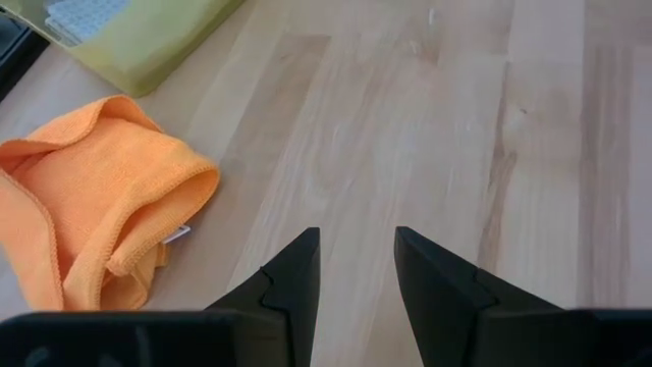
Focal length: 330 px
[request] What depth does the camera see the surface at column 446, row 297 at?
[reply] Approx. 7.0 centimeters
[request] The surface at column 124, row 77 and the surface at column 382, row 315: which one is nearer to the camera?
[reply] The surface at column 382, row 315
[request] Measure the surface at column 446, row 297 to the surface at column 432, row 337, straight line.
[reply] Approx. 1.5 centimeters
